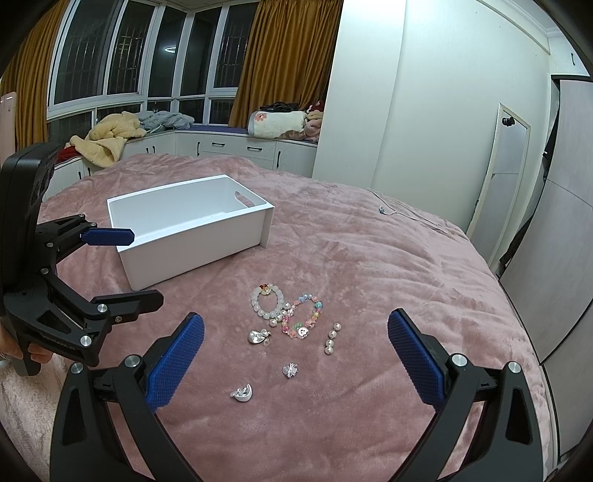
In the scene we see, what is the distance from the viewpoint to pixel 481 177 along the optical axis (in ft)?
3.805

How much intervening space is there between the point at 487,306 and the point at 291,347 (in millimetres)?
449

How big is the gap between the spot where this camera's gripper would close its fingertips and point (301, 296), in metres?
0.260

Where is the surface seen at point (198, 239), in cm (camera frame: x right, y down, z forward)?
(-16.0, -1.1, 34.7)

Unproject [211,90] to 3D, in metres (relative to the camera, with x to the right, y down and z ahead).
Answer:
(-0.995, -1.818, 2.056)

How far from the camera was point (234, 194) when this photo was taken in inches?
20.03

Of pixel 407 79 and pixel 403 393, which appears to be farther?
pixel 407 79

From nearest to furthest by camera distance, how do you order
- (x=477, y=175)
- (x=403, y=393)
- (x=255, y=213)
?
(x=403, y=393) → (x=255, y=213) → (x=477, y=175)

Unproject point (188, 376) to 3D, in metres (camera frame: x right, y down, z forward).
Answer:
(-0.137, 0.165, 0.231)

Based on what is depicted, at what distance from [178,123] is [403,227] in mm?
2156

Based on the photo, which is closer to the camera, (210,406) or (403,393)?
(210,406)

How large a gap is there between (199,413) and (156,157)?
3.677 feet

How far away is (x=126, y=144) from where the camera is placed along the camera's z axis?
126.1 centimetres

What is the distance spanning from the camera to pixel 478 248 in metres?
1.379

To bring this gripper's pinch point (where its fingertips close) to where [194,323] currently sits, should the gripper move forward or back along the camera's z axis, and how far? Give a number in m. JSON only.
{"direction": "back", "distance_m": 0.029}

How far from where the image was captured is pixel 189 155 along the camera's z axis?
1880 mm

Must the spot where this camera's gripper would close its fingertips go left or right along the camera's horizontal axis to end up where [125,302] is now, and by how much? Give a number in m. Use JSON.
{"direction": "left", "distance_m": 0.113}

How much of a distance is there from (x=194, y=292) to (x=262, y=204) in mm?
203

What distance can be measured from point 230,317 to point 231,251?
150 millimetres

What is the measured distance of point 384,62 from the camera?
94.1 centimetres

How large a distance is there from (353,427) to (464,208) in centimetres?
165.8

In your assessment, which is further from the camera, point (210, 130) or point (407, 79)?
point (210, 130)

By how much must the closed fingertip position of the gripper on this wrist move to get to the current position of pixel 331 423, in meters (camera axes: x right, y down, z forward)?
(0.041, 0.178, 0.084)

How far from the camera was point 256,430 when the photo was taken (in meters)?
0.197

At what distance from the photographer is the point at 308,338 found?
319 mm

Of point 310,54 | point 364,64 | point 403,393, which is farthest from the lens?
point 310,54

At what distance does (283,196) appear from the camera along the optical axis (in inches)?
28.15
